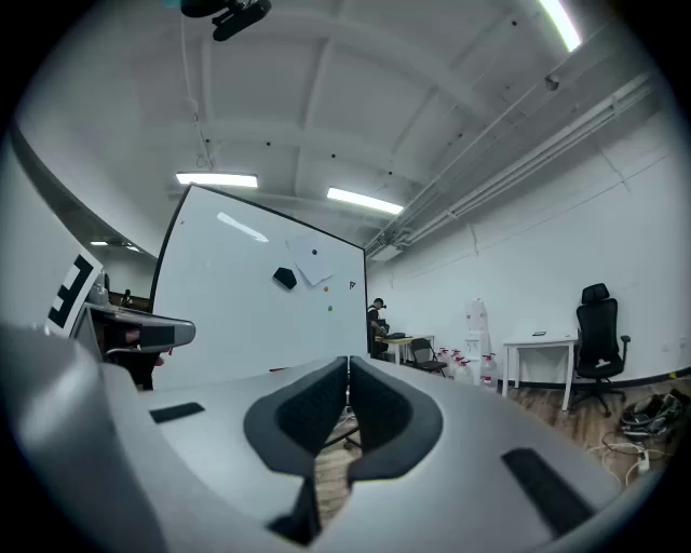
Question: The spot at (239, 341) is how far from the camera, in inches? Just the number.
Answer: 23.5

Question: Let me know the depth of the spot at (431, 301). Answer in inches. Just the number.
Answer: 132.6

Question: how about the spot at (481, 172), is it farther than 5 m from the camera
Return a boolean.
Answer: False

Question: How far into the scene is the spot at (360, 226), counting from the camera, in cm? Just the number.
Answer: 405.6

